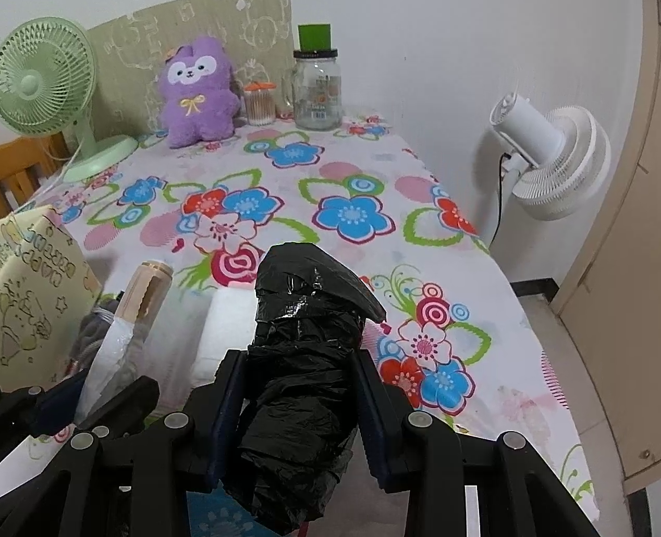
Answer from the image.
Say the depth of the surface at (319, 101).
About 47.3 centimeters from the camera.
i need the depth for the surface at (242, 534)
11.9 centimeters.
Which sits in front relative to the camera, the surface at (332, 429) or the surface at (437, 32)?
I'd say the surface at (332, 429).
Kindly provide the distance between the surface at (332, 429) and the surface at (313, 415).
Around 0.8 centimeters.
